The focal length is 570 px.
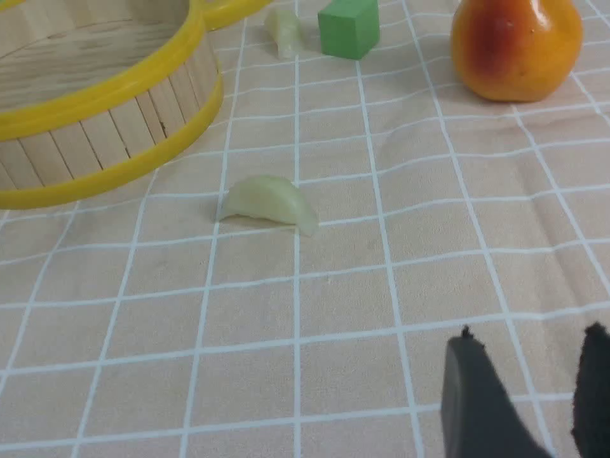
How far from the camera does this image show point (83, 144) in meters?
0.36

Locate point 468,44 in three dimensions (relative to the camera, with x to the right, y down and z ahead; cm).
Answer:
(10.3, -11.7, 37.0)

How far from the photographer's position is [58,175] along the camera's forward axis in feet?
1.22

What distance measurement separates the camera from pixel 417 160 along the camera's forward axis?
0.36 meters

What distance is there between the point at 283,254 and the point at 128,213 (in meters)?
0.11

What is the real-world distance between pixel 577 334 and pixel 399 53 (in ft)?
0.94

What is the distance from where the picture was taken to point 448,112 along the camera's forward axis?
39.4cm

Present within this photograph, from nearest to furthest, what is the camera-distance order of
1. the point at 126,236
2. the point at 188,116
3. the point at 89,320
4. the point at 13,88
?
the point at 89,320 → the point at 126,236 → the point at 188,116 → the point at 13,88

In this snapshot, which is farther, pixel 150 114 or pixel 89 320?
pixel 150 114

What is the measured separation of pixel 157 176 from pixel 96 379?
159mm

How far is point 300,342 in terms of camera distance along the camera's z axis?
272 millimetres

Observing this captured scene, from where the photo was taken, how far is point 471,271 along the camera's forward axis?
0.29 metres

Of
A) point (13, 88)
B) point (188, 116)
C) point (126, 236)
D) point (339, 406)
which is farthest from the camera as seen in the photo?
point (13, 88)

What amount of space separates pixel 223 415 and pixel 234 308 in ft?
0.20

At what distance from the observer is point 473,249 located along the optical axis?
0.984ft

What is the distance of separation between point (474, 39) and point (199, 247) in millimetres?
213

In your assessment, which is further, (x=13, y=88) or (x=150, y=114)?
(x=13, y=88)

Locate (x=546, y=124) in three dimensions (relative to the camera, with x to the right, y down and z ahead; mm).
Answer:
(152, -65, 368)

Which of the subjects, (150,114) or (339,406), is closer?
(339,406)

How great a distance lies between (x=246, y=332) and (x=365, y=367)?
0.06 m

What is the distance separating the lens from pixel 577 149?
0.35 metres

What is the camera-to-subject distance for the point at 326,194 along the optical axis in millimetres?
351

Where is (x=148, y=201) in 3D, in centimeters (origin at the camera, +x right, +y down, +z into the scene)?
(-10.1, -1.7, 37.0)
